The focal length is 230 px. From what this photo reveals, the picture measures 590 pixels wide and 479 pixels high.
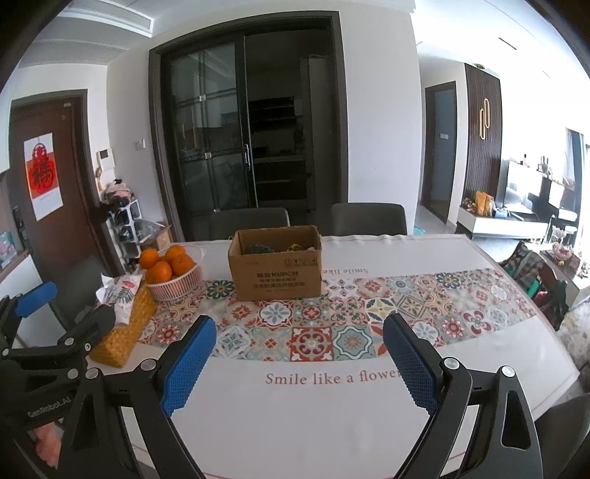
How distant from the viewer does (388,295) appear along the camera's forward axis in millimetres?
598

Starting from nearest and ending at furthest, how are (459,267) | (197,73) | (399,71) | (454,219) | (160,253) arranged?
1. (459,267)
2. (160,253)
3. (399,71)
4. (197,73)
5. (454,219)

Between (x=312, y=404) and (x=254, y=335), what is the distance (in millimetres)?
217

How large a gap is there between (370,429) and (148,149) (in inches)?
86.33

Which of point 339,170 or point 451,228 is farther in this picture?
point 451,228

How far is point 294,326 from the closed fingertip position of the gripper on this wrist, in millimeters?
423

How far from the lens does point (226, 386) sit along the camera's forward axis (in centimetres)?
38.5

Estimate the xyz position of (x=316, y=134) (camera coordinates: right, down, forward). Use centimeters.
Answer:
(14.2, -96.4, 165.3)

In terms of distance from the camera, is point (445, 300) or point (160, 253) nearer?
point (445, 300)

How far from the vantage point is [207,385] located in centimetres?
38.2

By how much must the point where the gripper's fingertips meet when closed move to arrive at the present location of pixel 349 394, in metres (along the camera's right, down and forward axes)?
(0.094, 0.229, 0.232)

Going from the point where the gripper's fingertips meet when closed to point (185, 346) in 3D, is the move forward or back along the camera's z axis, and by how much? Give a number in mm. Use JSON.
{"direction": "back", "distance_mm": 46}

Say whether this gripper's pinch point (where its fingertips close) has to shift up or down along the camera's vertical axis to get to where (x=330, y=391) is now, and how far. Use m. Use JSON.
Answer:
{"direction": "down", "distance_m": 0.225}

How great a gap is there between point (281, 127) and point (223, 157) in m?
2.092

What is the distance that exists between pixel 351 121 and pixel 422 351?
5.456ft

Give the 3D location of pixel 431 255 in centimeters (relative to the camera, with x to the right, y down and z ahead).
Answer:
(50.7, 0.8, 76.1)

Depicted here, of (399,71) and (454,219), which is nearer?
(399,71)

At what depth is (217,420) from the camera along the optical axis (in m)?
0.316

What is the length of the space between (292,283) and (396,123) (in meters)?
1.490

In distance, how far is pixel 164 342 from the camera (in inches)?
18.66

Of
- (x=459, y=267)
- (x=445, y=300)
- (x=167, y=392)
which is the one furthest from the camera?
(x=459, y=267)

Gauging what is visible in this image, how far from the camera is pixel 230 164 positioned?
5.492ft

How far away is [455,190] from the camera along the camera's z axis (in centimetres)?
245.2

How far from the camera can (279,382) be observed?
39.5cm

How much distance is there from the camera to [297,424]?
315 millimetres

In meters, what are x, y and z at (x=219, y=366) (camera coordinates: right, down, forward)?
(-0.170, 0.243, 0.426)

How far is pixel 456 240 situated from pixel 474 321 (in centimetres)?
53.4
